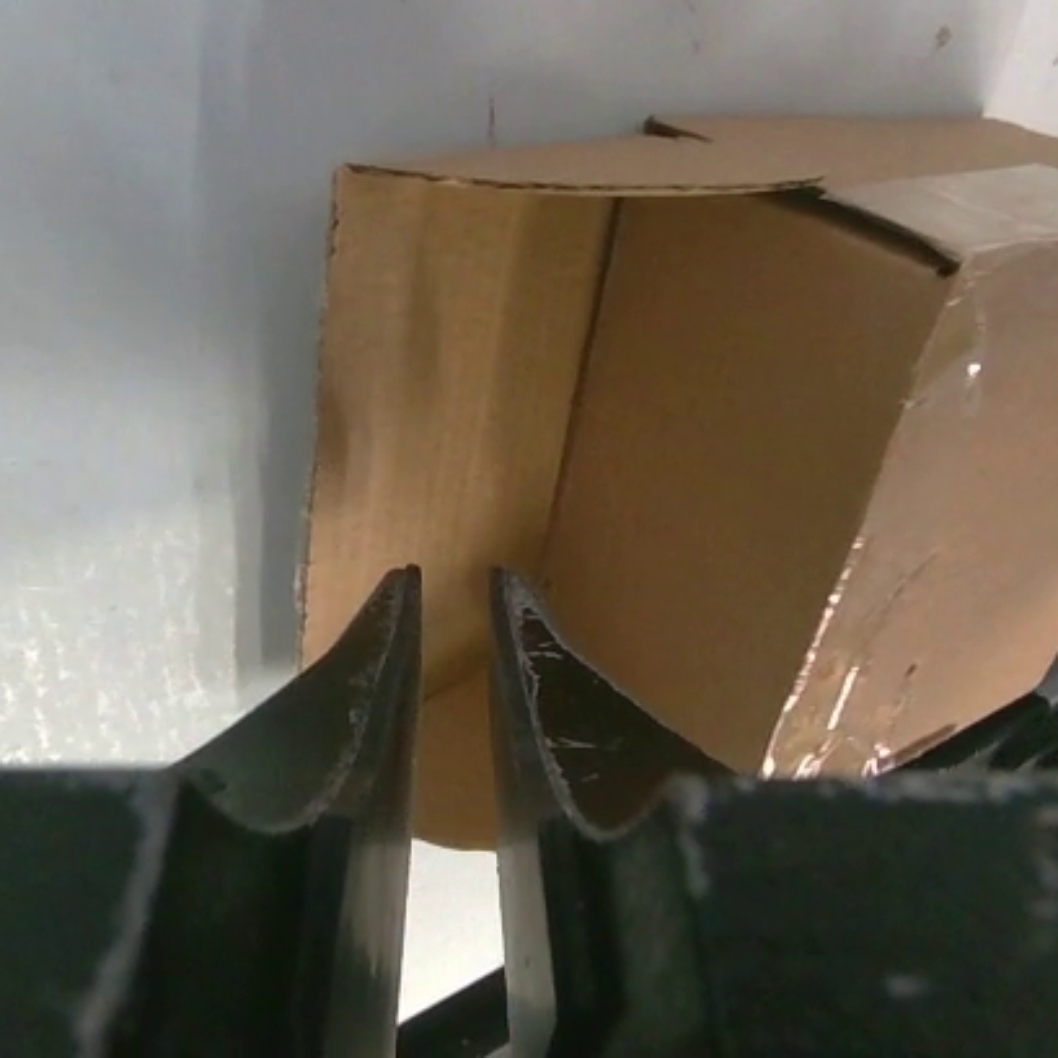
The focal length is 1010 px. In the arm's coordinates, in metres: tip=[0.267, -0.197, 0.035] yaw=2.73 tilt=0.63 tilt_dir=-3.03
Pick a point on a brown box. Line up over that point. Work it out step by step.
Brown box: pixel (810, 399)
Going straight down, the gripper lands at: (370, 483)
Offset right in the image ≈ 0.049 m
Offset up in the image ≈ 0.023 m
Image right, in the arm's axes = (cos(yaw), sin(yaw)) = (cos(2.73), sin(2.73)) = (-0.916, 0.400)
Image up, in the arm's axes = (-sin(yaw), cos(yaw)) = (-0.400, -0.916)
Move = offset right × image right + offset up × image up = 0.049 × (-0.916, 0.400) + 0.023 × (-0.400, -0.916) = (-0.054, -0.001) m
Goal = tip + move = (0.267, -0.197) + (-0.054, -0.001) = (0.213, -0.198) m
Length of the move = √((-0.054)² + (-0.001)²) = 0.054 m
Lined up before the move (within 0.02 m)? 0.054 ≥ 0.02, so no
